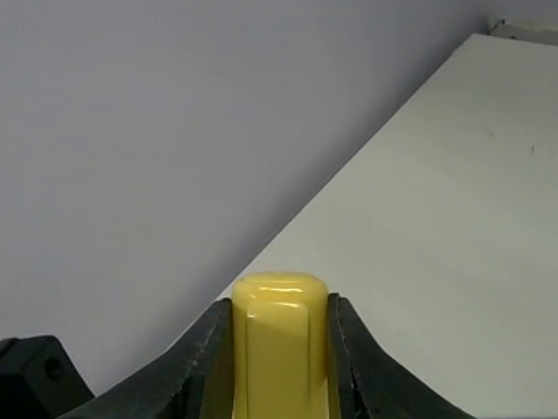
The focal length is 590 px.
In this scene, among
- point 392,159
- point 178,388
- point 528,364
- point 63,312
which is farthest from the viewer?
point 392,159

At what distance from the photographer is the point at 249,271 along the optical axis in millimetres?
635

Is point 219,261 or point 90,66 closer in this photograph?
point 90,66

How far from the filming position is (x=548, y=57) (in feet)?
2.070

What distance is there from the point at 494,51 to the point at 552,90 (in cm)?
11.3

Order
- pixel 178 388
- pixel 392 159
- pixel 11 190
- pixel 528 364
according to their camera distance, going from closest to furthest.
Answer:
pixel 178 388, pixel 528 364, pixel 11 190, pixel 392 159

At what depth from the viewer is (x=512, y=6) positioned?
0.680 metres

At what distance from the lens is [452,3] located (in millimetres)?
695

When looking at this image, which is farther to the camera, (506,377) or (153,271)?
(153,271)

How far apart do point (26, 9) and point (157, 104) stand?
0.131 m

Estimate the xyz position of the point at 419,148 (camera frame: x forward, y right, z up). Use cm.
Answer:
(63.3, 15.1, 6.5)

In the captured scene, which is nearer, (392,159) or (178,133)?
(178,133)

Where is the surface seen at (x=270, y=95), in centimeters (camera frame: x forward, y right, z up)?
(61.1, -0.9, 11.6)

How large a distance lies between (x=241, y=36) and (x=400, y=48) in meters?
0.203

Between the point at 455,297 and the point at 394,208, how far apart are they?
0.133 meters

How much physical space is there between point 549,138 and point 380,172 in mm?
172

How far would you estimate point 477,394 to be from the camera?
0.418m

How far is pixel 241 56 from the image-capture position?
0.581m

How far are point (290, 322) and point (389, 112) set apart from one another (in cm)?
59.8

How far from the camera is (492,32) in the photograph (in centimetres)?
71.9

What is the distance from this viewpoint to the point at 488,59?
2.231 feet

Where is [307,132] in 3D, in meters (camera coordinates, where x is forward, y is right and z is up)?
(0.651, 0.032, 0.084)

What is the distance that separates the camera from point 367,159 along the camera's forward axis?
2.174 feet
